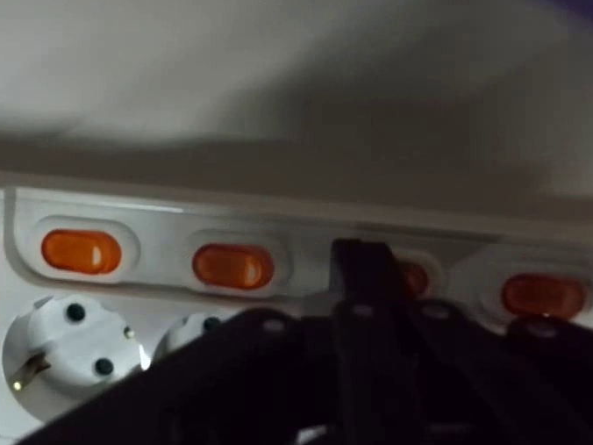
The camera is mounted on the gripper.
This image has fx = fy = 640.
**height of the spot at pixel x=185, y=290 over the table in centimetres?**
4 cm

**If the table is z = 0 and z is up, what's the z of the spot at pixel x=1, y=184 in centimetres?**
4 cm

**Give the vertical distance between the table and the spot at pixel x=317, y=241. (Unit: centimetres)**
4 cm

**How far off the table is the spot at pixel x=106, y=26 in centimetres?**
0 cm

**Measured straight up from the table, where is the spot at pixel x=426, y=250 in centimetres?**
4 cm

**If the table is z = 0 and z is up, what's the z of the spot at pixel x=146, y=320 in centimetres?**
5 cm

